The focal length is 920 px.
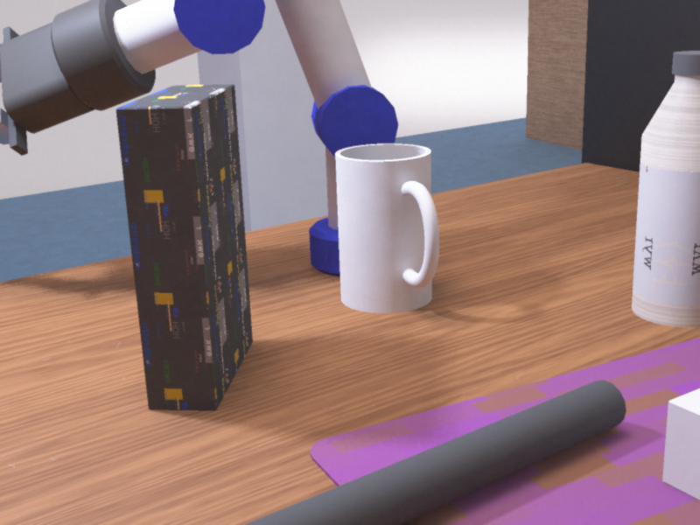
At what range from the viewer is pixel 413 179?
634mm

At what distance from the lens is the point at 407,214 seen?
0.638 metres

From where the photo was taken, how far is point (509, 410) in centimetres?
50.0

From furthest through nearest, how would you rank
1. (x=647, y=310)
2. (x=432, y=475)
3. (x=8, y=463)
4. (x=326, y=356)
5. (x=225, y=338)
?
(x=647, y=310) → (x=326, y=356) → (x=225, y=338) → (x=8, y=463) → (x=432, y=475)

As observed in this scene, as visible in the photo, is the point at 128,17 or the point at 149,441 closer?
the point at 149,441

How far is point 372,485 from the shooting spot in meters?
0.384

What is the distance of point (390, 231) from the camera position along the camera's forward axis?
25.13 inches

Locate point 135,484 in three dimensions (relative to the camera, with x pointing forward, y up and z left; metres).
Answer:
(0.443, -0.107, 0.104)

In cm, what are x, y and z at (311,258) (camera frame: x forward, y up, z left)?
(75.6, 0.3, 3.1)

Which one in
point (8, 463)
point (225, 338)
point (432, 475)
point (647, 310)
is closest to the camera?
point (432, 475)

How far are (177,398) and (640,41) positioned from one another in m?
0.762

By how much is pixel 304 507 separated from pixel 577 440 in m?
0.152

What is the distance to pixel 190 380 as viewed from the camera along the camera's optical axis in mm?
511

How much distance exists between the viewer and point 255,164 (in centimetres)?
267.4

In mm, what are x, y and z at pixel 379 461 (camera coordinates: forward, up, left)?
(452, -98, -14)

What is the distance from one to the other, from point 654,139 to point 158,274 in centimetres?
32.7

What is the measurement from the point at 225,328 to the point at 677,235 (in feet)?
0.976

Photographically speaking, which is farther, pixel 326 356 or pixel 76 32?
pixel 76 32

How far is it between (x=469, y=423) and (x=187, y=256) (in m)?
0.174

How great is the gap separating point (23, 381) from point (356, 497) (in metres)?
0.277

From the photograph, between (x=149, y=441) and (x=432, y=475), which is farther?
(x=149, y=441)

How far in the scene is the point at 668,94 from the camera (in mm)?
596

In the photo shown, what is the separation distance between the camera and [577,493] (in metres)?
0.419
